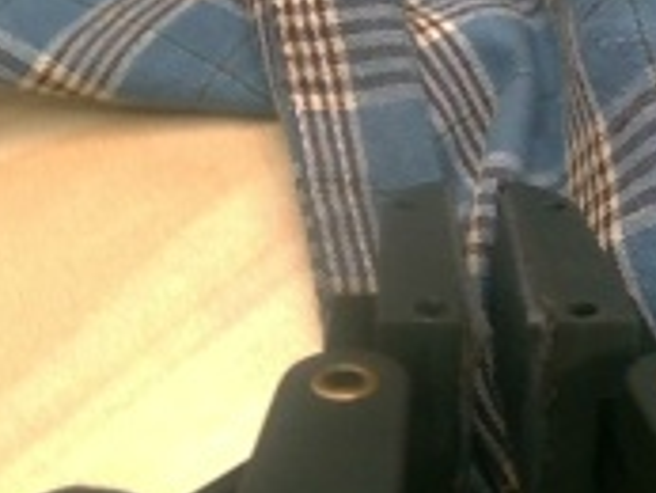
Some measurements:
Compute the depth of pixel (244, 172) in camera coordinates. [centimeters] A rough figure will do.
It's about 11cm away.

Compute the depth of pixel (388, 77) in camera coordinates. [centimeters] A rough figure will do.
It's about 11cm away.

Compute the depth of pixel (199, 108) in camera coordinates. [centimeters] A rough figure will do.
It's about 12cm away.

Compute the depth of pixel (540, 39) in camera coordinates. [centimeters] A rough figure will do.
It's about 12cm away.

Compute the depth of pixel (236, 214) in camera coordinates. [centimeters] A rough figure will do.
It's about 11cm away.

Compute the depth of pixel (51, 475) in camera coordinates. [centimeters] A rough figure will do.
It's about 11cm away.

